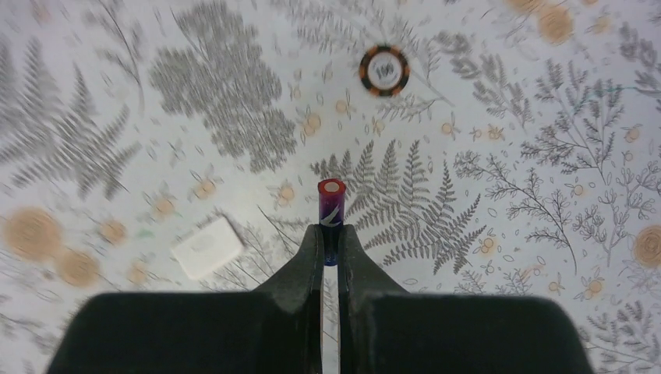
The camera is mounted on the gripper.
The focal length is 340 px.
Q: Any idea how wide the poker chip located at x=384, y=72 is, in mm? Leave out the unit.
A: 39
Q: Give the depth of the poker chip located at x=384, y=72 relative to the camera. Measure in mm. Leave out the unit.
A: 262
